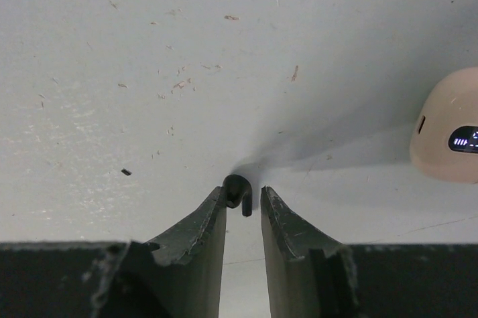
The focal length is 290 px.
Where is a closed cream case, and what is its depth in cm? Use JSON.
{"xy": [470, 128], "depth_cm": 11.7}
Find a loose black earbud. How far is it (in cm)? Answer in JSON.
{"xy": [235, 187], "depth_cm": 16.1}
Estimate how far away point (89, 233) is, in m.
0.198
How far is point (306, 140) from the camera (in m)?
0.150
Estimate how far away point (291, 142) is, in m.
0.151
